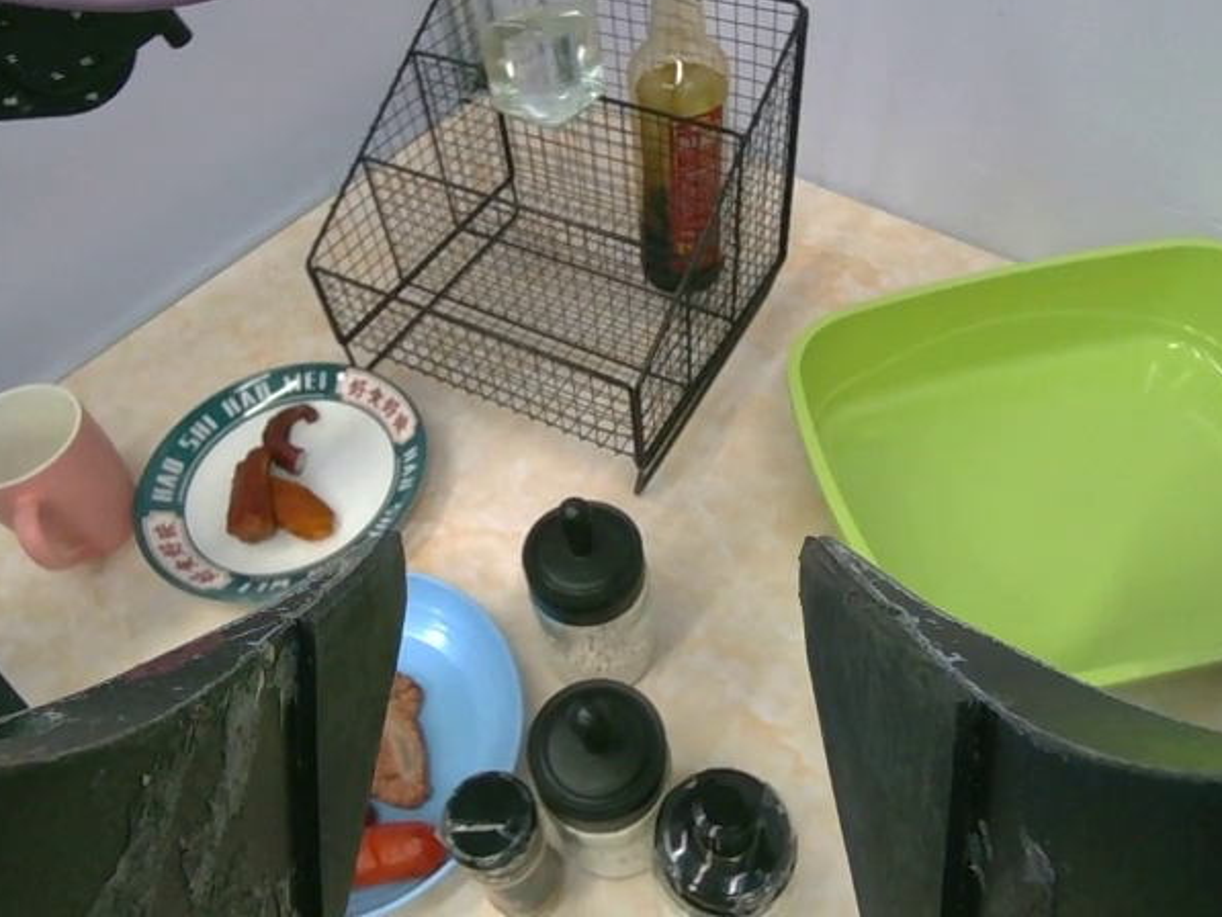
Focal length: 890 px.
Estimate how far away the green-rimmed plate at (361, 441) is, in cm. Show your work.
Actual span ≈ 19.7 cm
Opposite edges: (142, 549), (412, 408)
Span in the image = √((412 − 142)² + (549 − 408)²) = 305 px
Distance = focal length × actual span / span in the image = 890 × 19.7 / 305 = 57.5 cm
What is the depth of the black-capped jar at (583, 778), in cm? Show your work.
Actual span ≈ 5.7 cm
Opposite edges: (533, 778), (666, 778)
Span in the image = 666 − 533 = 133 px
Distance = focal length × actual span / span in the image = 890 × 5.7 / 133 = 38.1 cm
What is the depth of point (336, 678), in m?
0.110
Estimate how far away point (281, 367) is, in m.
0.666
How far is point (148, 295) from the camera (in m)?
0.818
